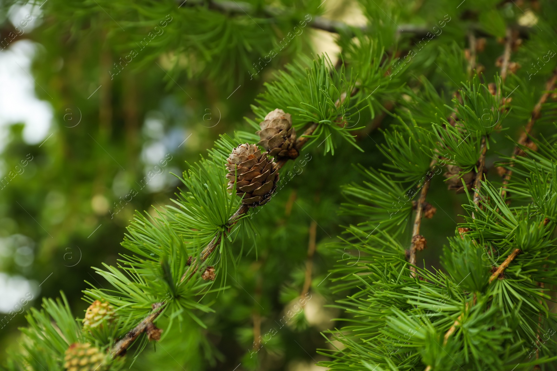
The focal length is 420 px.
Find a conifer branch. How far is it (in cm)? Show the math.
Pixel: (197, 261)
Edges: (114, 356), (317, 124)
Size in pixels = √((317 - 114)² + (356 - 124)²) = 308 px
True size ≈ 14.2 cm
Distance = focal length × true size / size in pixels = 420 × 14.2 / 308 = 19.4 cm
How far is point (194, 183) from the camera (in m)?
0.203
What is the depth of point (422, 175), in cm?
23.3
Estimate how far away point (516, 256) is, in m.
0.185
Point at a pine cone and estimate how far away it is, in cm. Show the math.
Pixel: (252, 175)
Edges: (241, 144), (263, 203)
Size in pixels = √((263 - 241)² + (203 - 144)²) = 63 px
True size ≈ 3.0 cm
Distance = focal length × true size / size in pixels = 420 × 3.0 / 63 = 20.0 cm
